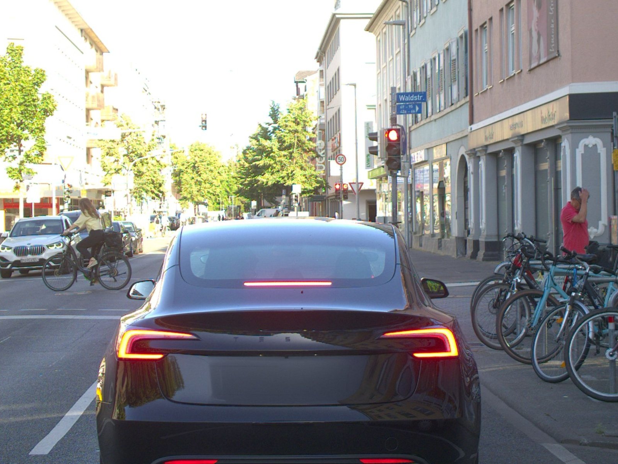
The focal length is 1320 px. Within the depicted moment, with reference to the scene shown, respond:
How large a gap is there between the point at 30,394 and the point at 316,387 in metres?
5.76

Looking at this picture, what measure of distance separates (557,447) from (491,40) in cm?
3116

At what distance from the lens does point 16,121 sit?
144ft

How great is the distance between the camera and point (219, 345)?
5.84 meters

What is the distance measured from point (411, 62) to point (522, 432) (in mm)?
50719

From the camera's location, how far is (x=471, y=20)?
4202cm

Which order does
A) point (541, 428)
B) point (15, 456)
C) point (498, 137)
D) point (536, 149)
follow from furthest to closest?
point (498, 137)
point (536, 149)
point (541, 428)
point (15, 456)

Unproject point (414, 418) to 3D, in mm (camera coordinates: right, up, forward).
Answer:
(459, -809, 5785)

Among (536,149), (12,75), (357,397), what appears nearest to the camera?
(357,397)

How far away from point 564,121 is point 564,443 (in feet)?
68.6

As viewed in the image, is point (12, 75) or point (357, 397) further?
point (12, 75)

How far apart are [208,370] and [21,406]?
5.03m

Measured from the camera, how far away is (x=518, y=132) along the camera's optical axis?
111 feet

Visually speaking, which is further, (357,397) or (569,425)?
(569,425)

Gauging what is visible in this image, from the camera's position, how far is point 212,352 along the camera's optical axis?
5.89 m

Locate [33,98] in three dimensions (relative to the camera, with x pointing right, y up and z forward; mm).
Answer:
(-10873, 5246, 51949)

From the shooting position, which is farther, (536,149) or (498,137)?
(498,137)

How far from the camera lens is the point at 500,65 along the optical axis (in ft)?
123

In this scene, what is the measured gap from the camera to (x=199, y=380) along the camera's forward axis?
565 cm

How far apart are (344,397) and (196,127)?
59296 mm

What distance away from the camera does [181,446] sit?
19.2 ft

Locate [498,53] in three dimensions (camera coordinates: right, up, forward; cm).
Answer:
(544, 509, 3802)

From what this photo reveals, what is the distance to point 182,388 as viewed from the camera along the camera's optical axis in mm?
5695
